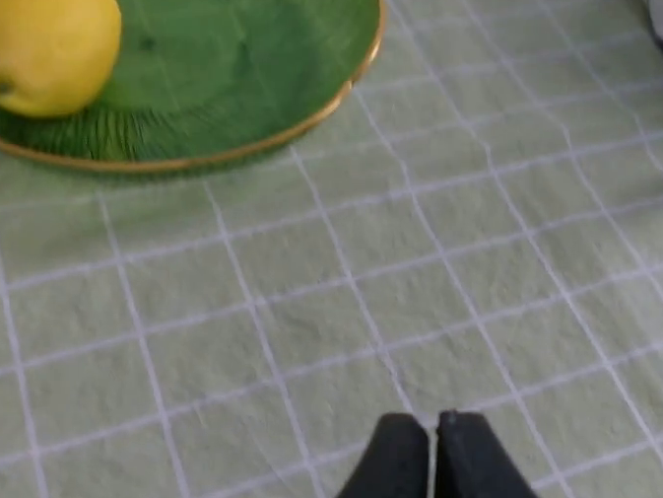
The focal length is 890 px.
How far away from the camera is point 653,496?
362 millimetres

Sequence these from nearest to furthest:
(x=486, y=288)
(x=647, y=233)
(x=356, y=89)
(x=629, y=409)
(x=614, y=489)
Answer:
(x=614, y=489), (x=629, y=409), (x=486, y=288), (x=647, y=233), (x=356, y=89)

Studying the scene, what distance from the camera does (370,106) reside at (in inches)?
19.37

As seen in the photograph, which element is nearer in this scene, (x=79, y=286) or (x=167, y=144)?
(x=79, y=286)

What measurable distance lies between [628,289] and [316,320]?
0.155m

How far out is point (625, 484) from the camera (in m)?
0.364

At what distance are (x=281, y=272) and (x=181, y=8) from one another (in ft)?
0.636

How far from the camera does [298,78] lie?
494 mm

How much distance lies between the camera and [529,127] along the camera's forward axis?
49.1 centimetres

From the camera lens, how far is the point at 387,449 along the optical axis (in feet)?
0.337

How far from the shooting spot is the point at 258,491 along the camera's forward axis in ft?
1.156

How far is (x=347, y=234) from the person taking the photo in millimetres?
434

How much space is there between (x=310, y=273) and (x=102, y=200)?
105 mm

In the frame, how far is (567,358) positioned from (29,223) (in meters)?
0.254

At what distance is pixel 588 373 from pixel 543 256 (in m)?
0.067

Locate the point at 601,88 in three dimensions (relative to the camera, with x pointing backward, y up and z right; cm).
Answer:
(-51.8, 9.6, 16.0)

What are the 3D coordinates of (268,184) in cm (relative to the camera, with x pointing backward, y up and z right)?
(-44.9, 3.2, -3.1)

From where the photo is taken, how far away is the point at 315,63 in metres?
0.502

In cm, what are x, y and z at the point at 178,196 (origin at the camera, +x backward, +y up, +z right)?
(-44.1, 2.5, -7.3)

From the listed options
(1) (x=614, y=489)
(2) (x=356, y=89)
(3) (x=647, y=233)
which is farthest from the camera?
(2) (x=356, y=89)

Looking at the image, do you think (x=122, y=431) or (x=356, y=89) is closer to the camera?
(x=122, y=431)

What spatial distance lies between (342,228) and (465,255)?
0.062 m
